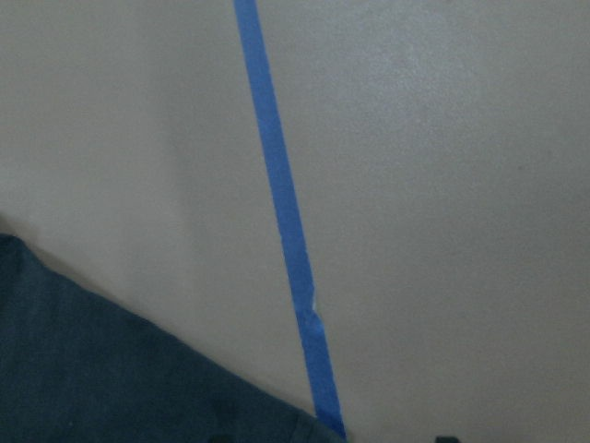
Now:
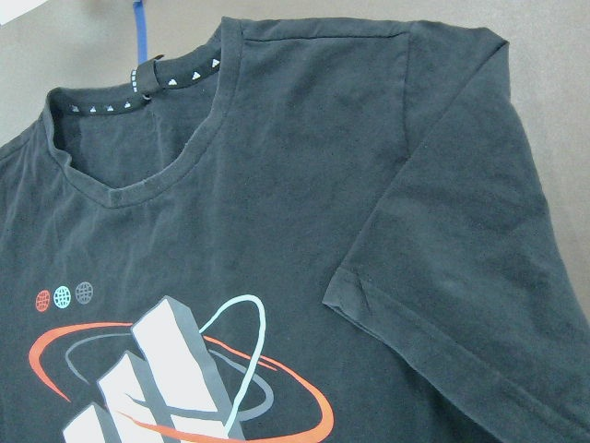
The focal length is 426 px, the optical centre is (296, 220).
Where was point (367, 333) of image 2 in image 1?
out of view
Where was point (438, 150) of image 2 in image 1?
out of view
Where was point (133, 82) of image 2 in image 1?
out of view
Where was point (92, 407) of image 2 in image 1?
out of view
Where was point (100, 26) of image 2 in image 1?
out of view
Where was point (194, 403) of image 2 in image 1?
out of view
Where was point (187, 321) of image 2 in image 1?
out of view
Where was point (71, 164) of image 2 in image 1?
out of view
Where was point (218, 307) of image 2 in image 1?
out of view
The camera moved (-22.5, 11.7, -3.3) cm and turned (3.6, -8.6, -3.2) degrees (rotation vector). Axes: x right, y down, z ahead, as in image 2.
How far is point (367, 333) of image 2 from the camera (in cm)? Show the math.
Match in image 1: out of view, so can't triangulate
Estimated depth ~ 25.4 cm
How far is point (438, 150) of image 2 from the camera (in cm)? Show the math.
Match in image 1: out of view, so can't triangulate
Estimated depth ~ 24.9 cm
